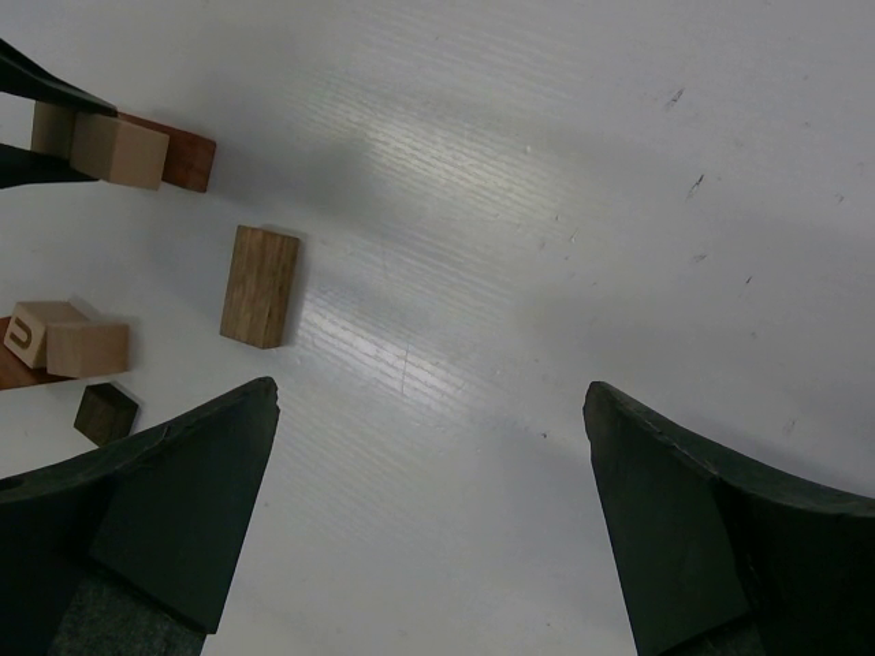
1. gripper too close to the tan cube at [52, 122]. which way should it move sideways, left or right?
right
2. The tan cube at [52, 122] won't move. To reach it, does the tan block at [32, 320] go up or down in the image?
up
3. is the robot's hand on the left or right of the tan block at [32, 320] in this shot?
right
